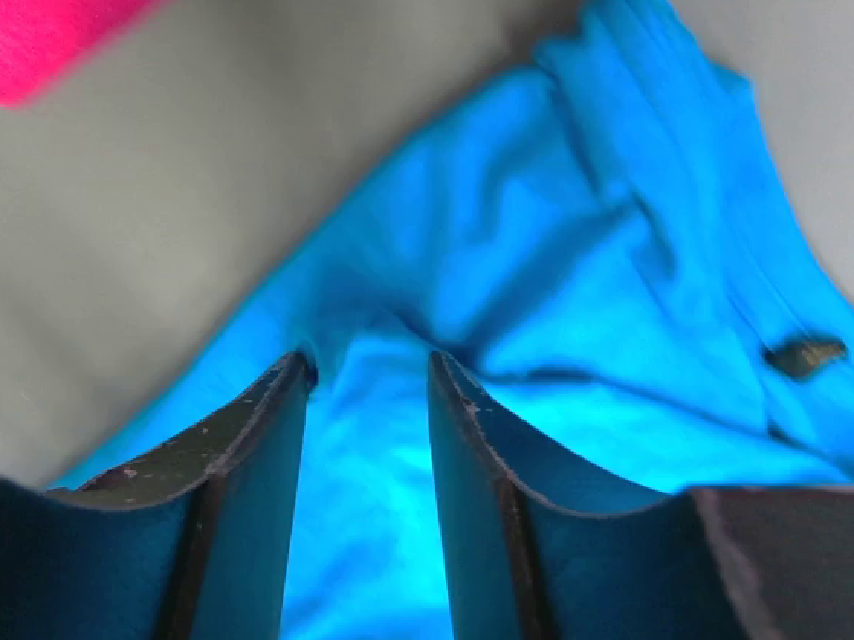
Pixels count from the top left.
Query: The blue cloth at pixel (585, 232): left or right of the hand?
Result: right
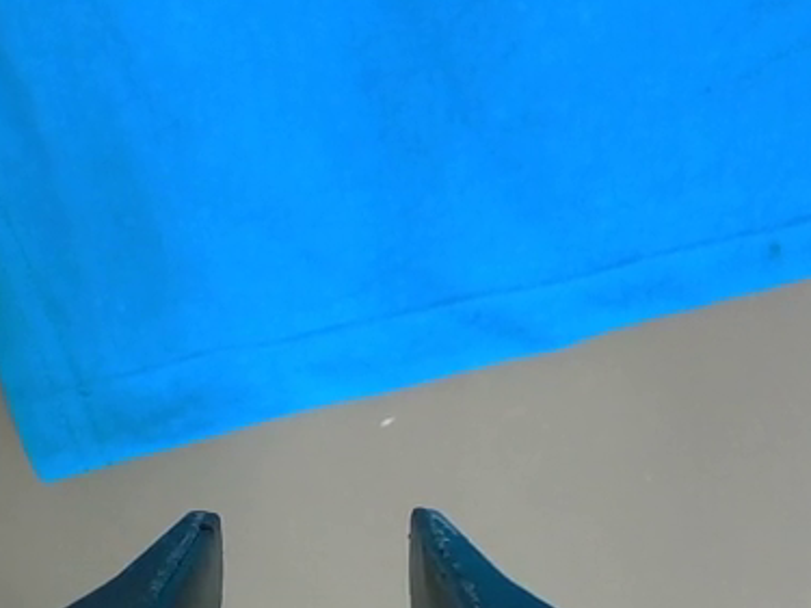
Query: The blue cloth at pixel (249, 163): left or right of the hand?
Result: left
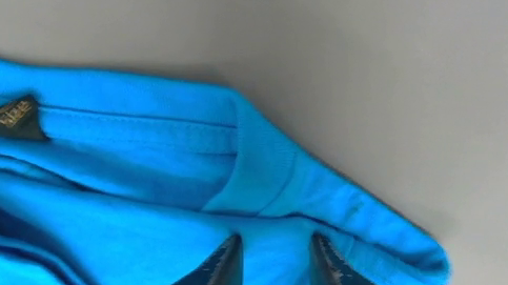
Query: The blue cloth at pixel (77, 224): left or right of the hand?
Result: left
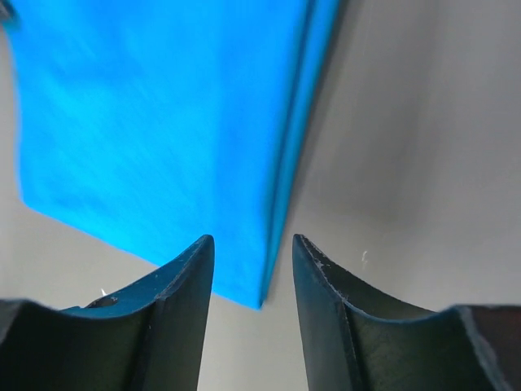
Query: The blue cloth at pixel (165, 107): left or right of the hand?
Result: left
